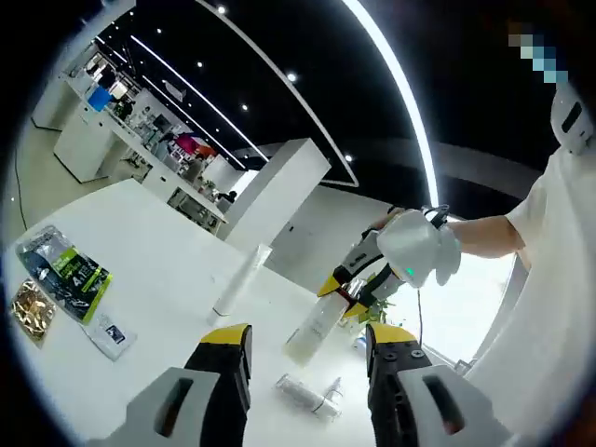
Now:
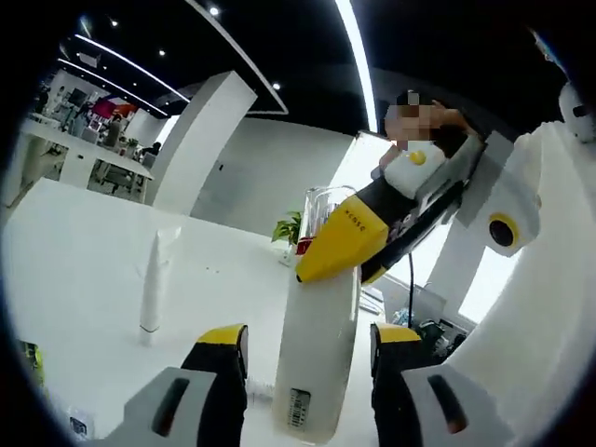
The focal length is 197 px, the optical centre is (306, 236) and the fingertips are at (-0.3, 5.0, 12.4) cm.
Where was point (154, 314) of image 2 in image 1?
[231, 302]
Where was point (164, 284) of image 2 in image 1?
[244, 288]
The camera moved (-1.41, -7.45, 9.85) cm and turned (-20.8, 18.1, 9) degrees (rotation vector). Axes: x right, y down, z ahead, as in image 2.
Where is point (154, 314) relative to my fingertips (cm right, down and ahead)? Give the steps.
In image 1: (231, 302)
Lens distortion: too large to triangulate
Depth by eye ≈ 18.6 cm
Right of the camera ≈ -20.2 cm
Down from the camera ≈ 10.3 cm
Offset = (right, down, depth) - fingertips = (-20.2, 10.3, 18.6) - (-0.3, 5.0, 12.4) = (-19.9, 5.3, 6.2) cm
If I closed now, would that point be between the fingertips? no
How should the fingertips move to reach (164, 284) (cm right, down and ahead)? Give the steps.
In image 1: (244, 288)
Lens distortion: too large to triangulate
Depth by eye ≈ 19.9 cm
Right of the camera ≈ -18.3 cm
Down from the camera ≈ 6.2 cm
Offset = (right, down, depth) - fingertips = (-18.3, 6.2, 19.9) - (-0.3, 5.0, 12.4) = (-18.0, 1.2, 7.5) cm
If I closed now, would that point be between the fingertips? no
